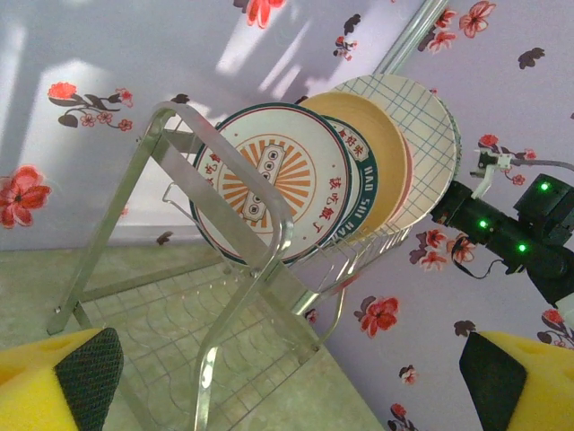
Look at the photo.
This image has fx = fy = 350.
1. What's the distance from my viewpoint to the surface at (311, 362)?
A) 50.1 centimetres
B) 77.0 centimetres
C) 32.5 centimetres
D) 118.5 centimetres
B)
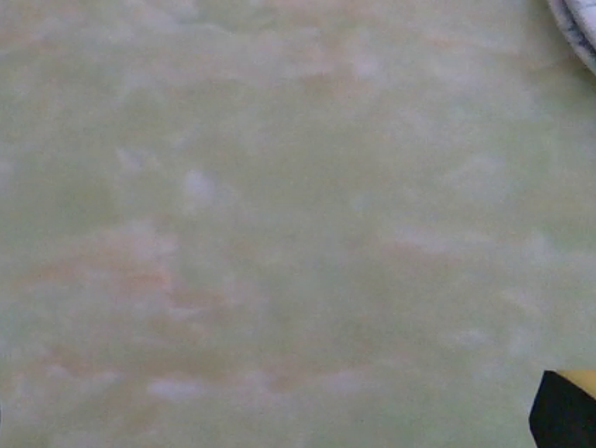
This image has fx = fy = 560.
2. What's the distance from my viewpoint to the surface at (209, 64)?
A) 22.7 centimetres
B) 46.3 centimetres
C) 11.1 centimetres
A)
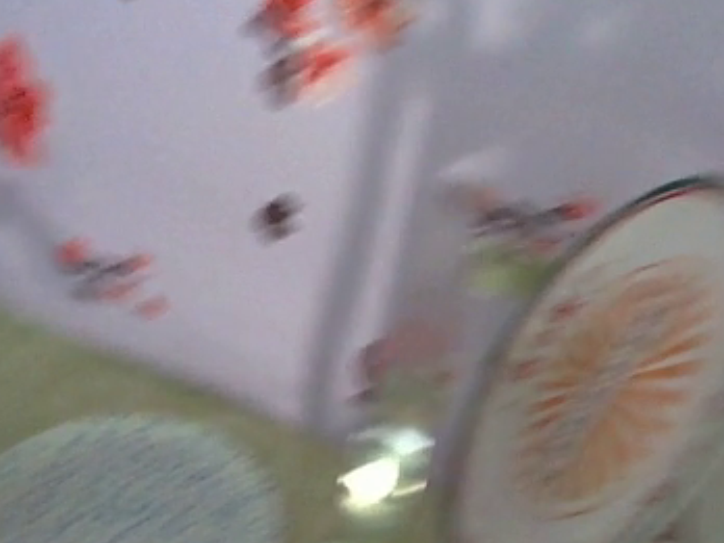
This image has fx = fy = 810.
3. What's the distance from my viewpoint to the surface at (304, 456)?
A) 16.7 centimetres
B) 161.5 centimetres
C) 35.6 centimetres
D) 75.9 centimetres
D)
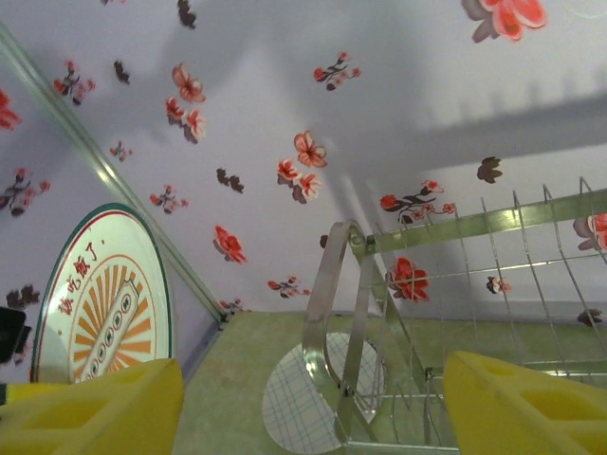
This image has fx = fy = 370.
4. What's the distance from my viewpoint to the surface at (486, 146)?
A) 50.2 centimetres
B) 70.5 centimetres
A)
